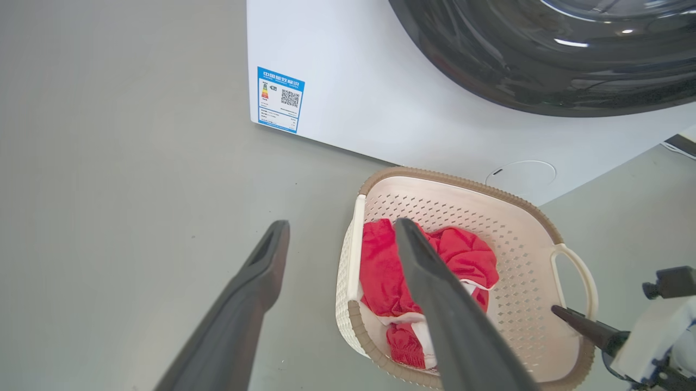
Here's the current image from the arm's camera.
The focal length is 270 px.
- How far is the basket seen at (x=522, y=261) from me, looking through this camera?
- Estimated at 41.9 centimeters.
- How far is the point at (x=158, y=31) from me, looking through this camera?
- Estimated at 51.6 centimeters.
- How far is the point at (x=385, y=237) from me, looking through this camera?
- Estimated at 41.3 centimeters.
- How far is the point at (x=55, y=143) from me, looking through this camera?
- Estimated at 38.2 centimeters.
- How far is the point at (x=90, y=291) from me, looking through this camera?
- Estimated at 31.7 centimeters.
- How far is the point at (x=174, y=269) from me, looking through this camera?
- Estimated at 35.3 centimeters.
